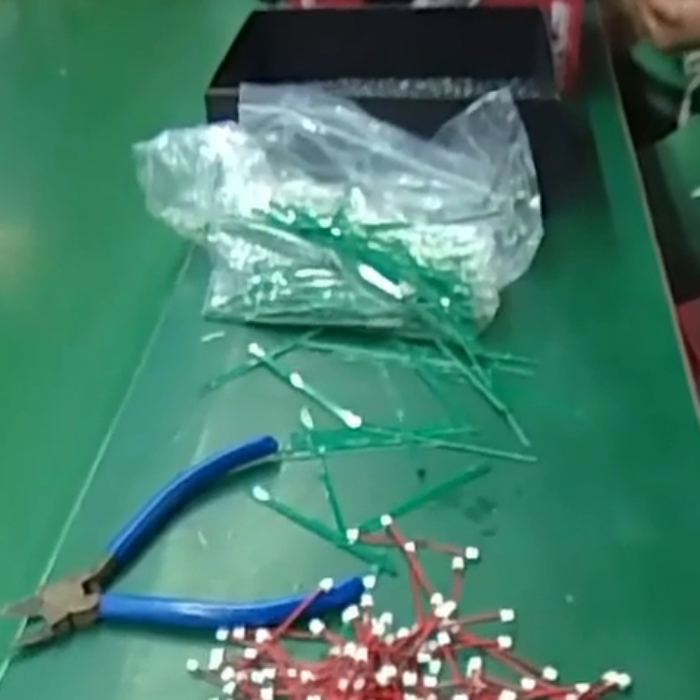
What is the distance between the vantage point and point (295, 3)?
0.872m

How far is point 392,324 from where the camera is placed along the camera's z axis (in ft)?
1.928

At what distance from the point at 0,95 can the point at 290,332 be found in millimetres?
669

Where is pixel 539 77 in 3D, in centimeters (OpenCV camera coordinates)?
(15.4, -22.2, 83.4)

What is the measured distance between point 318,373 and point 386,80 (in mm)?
332

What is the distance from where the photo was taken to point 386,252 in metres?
0.600

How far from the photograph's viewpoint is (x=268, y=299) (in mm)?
605

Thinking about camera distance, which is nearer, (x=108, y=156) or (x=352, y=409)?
(x=352, y=409)

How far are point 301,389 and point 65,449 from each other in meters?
0.597

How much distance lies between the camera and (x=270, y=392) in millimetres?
549

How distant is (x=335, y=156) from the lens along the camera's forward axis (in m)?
0.597

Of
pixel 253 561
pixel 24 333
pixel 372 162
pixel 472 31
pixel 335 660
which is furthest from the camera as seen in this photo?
pixel 24 333

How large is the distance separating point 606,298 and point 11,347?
679 mm

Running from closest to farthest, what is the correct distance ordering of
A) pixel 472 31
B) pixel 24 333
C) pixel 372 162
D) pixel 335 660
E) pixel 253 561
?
pixel 335 660 → pixel 253 561 → pixel 372 162 → pixel 472 31 → pixel 24 333

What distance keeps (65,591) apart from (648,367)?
1.072 feet

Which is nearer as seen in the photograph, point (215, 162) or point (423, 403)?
point (423, 403)

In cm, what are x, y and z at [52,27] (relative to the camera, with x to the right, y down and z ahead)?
(-36.0, -39.0, 121.0)

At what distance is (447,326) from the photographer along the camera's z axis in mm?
567

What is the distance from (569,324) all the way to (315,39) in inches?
13.41

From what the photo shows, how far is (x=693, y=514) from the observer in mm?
485

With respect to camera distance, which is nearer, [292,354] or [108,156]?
[292,354]

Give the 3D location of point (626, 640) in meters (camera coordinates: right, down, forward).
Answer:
(0.109, 0.114, 0.420)

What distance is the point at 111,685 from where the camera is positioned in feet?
1.357
